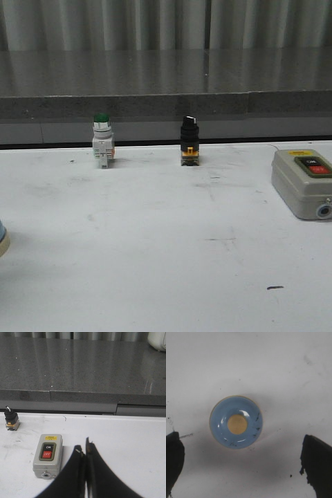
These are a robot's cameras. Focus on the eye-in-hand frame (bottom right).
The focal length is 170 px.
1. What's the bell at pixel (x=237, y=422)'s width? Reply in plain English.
Around 5.6 cm across.
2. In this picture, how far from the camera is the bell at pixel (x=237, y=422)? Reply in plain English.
It's 16.8 cm away.
